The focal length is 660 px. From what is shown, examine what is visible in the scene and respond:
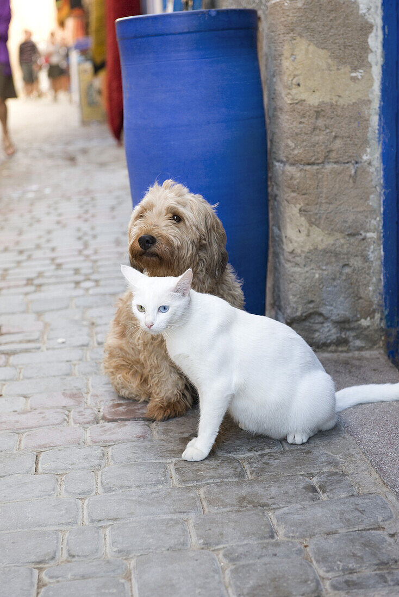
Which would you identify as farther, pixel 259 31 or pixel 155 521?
pixel 259 31

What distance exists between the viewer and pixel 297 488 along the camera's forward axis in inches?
95.1

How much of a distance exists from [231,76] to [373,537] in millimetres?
2199

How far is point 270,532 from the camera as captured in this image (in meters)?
2.17

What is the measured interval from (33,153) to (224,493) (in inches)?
372

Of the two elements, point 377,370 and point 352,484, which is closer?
point 352,484

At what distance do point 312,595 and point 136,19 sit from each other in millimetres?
2607

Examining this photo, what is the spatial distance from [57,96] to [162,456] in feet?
83.1

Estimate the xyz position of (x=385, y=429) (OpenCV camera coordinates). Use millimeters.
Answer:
(795, 558, 2799)

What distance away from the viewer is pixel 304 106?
10.7 ft

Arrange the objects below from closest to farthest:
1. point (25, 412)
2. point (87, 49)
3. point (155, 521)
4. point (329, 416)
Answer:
point (155, 521) < point (329, 416) < point (25, 412) < point (87, 49)

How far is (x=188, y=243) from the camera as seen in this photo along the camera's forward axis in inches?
110

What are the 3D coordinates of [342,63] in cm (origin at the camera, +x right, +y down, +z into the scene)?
(70, -115, 321)

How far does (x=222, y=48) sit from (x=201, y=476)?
2.02m

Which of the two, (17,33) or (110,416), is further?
(17,33)

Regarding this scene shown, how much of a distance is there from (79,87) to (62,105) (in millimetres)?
7949

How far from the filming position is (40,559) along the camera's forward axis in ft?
6.85

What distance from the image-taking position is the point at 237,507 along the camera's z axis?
232 centimetres

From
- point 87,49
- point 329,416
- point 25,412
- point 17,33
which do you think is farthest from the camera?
point 17,33

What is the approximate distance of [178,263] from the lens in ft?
9.32

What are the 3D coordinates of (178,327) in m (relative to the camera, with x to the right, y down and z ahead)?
(-0.08, 0.11, 2.53)

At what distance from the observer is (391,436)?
2734mm

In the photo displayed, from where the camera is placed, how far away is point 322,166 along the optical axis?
3328mm
